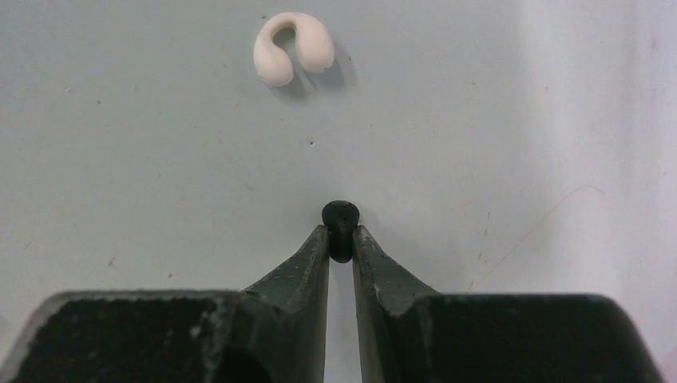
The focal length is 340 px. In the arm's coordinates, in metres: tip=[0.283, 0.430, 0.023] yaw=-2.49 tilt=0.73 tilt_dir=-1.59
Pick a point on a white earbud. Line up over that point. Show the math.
White earbud: at (314, 43)
Going straight down, the gripper lands at: (340, 232)
Error right in the picture ≈ -0.012 m
Error up in the picture ≈ 0.075 m
Picture right, in the arm's axes = (cos(yaw), sin(yaw)) = (cos(-2.49), sin(-2.49)) = (-0.795, -0.606)
Picture up, in the arm's axes = (-sin(yaw), cos(yaw)) = (0.606, -0.795)
Move = error right × picture right + error up × picture up = -0.012 × (-0.795, -0.606) + 0.075 × (0.606, -0.795) = (0.055, -0.052) m
Target = tip + move = (0.283, 0.430) + (0.055, -0.052) = (0.338, 0.378) m
Distance to move = √(0.055² + (-0.052)²) = 0.076 m
Lined up already (within 0.02 m)? 0.076 ≥ 0.02, so no
